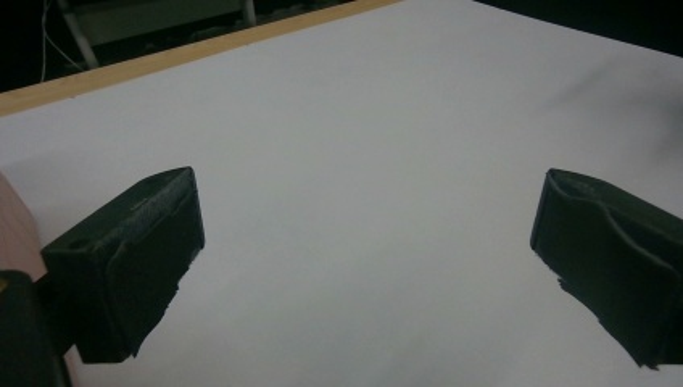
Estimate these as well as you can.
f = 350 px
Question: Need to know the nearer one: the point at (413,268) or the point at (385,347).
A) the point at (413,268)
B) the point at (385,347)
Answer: B

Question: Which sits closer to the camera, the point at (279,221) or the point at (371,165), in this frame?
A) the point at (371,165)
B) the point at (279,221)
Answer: B

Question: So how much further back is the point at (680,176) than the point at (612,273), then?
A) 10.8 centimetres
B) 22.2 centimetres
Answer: B

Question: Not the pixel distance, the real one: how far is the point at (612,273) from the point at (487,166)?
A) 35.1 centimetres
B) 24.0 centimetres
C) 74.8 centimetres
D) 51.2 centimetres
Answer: B

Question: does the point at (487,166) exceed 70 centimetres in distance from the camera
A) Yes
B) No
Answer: B

